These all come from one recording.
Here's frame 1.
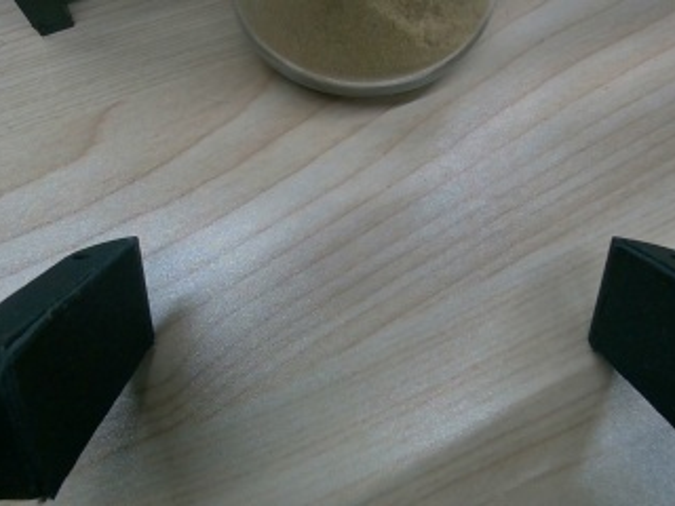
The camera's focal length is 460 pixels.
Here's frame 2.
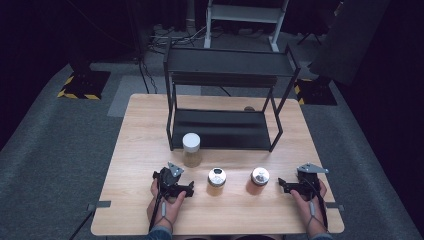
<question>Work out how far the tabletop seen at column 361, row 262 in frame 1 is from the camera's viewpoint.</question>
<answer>Approximately 4.7 in</answer>
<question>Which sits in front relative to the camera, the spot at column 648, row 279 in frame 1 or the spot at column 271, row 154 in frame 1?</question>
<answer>The spot at column 648, row 279 in frame 1</answer>
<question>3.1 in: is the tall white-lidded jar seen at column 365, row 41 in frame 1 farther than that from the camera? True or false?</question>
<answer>True</answer>
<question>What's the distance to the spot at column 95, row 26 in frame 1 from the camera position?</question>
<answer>Approximately 6.0 in</answer>
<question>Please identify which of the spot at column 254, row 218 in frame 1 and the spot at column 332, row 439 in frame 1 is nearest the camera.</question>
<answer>The spot at column 332, row 439 in frame 1</answer>
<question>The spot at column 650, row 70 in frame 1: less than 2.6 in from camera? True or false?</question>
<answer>False</answer>
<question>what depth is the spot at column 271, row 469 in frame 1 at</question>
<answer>Approximately 3.9 in</answer>
